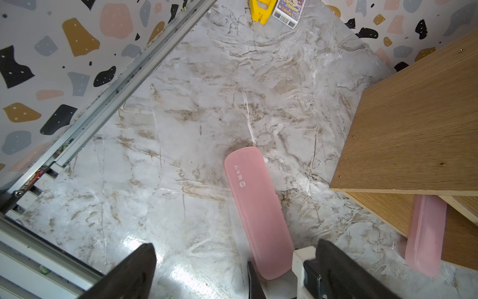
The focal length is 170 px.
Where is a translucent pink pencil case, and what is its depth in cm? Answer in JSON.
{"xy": [258, 214], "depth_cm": 29.1}
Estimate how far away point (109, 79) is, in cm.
32.0
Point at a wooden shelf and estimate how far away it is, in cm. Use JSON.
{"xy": [413, 129], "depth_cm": 26.1}
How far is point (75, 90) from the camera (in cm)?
27.4
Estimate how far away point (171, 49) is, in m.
0.315
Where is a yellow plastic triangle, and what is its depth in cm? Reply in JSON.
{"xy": [260, 10], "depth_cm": 36.2}
